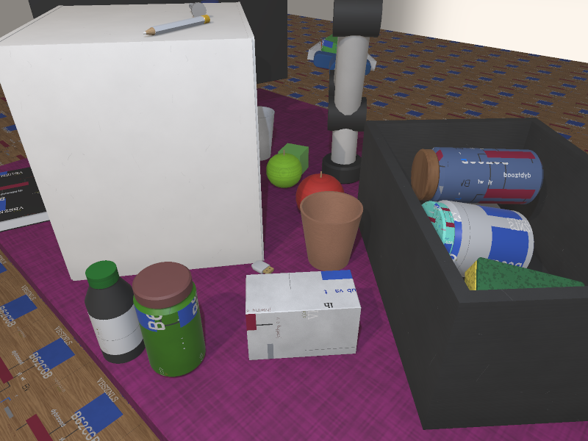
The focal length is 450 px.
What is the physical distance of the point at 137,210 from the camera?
571 millimetres

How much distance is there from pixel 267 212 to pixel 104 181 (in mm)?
290

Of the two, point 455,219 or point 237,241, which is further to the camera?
point 237,241

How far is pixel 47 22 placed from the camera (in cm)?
55.2

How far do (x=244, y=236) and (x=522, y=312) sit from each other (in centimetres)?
37.0

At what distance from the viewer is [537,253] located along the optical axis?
65.4 centimetres

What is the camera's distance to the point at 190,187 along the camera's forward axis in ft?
1.853

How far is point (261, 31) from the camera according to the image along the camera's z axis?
3.211 feet

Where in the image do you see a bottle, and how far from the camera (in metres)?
(113,313), 0.460 metres

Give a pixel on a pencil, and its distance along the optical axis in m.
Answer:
[177,25], 0.506 m

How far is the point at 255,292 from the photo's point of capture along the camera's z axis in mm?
490

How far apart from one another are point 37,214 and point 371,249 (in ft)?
1.768

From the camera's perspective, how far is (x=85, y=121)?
49.9 cm

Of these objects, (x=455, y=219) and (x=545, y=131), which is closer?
(x=455, y=219)

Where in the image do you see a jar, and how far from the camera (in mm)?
(169, 317), 432 mm

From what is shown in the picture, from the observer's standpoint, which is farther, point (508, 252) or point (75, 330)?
point (75, 330)

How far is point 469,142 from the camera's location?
67.1cm

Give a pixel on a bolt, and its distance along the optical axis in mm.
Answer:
[198, 9], 568 mm

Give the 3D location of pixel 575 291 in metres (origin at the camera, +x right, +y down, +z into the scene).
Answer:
(0.222, 0.056, 0.352)

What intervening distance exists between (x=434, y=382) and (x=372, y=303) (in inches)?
7.35

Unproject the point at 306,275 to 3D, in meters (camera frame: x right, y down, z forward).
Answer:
(0.015, 0.063, 0.513)
